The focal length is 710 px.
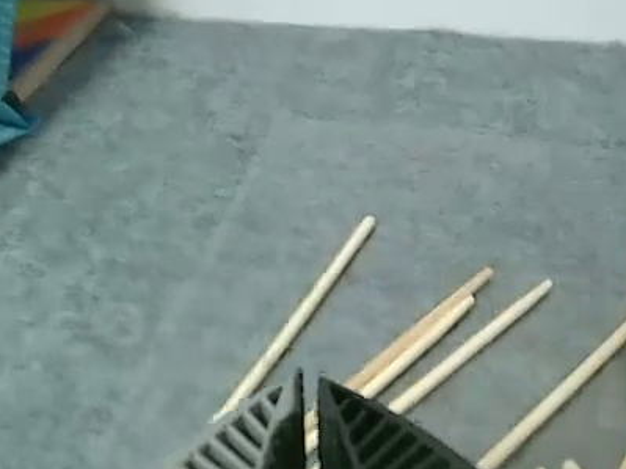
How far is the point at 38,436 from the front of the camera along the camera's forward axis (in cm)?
27.6

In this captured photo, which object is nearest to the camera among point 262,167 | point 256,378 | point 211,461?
point 211,461

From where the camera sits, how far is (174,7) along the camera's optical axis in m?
0.49

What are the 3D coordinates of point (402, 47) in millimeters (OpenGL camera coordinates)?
(55, 115, -442)

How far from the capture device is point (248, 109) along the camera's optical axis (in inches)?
16.29

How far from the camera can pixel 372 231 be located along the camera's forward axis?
0.33 meters

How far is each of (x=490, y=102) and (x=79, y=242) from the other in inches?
8.99

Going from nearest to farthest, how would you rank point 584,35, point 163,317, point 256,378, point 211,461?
point 211,461
point 256,378
point 163,317
point 584,35

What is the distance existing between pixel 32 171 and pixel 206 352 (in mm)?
165

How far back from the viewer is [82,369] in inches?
11.66

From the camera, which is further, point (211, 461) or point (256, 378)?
point (256, 378)

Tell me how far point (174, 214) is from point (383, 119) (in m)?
0.12

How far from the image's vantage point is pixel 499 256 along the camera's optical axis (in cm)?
31.3

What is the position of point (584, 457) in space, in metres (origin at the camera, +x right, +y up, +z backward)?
(0.096, -0.079, -0.242)

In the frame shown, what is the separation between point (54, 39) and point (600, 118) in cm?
33.3

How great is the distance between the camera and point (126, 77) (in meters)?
0.45

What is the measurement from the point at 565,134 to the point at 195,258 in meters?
0.20

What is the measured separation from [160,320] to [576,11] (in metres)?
0.30

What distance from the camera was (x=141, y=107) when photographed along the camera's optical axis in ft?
1.39

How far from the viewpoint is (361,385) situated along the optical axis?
271mm

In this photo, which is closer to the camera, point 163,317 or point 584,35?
point 163,317

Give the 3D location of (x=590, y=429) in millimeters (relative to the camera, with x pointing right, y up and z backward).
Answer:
(101, -71, -250)

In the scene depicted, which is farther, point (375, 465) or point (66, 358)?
point (66, 358)
